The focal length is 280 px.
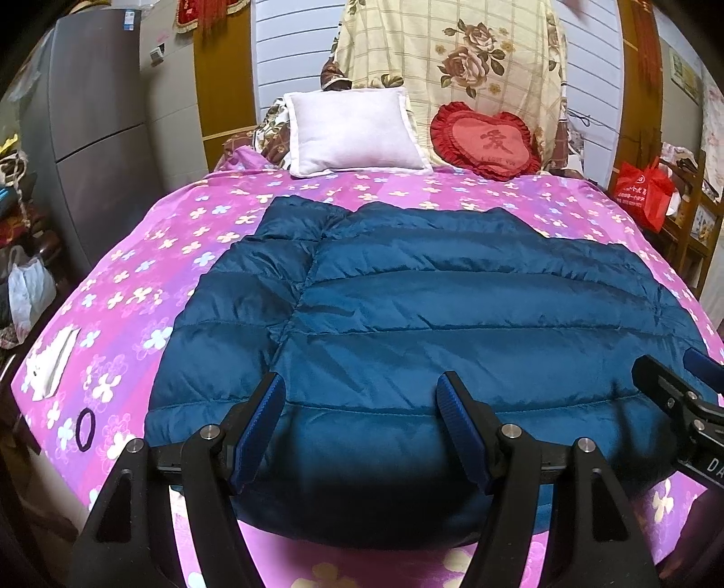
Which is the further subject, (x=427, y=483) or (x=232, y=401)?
(x=232, y=401)

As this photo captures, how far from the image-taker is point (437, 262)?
0.645 feet

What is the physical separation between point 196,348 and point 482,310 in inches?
7.09

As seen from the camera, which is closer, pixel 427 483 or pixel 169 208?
pixel 427 483

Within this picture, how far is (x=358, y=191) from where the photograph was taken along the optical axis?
1.919 feet

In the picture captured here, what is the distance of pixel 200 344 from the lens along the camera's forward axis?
0.502 ft

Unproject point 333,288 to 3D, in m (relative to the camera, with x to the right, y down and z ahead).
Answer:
(-0.021, -0.011, 0.205)

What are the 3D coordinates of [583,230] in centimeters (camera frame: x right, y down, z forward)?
(52.3, -17.3, 48.9)

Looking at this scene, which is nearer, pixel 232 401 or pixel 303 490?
pixel 303 490

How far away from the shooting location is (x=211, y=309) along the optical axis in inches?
6.75

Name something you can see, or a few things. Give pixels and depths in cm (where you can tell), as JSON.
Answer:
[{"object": "black hair tie", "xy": [85, 430]}, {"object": "red heart cushion", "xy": [487, 143], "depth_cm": 82.4}, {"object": "grey fridge", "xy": [95, 127]}, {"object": "white pillow", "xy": [349, 131], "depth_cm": 69.8}, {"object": "red bag", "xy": [645, 195]}, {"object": "pink flowered bedspread", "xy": [181, 244], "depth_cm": 43.4}]

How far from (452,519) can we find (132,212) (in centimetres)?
151.8

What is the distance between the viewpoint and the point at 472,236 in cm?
20.6

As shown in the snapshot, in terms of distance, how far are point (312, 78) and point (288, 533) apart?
4.413 feet

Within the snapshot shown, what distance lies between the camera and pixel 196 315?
166mm

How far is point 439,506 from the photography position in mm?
99

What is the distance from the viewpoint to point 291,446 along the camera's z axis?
0.12 meters

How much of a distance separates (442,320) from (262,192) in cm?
60.3
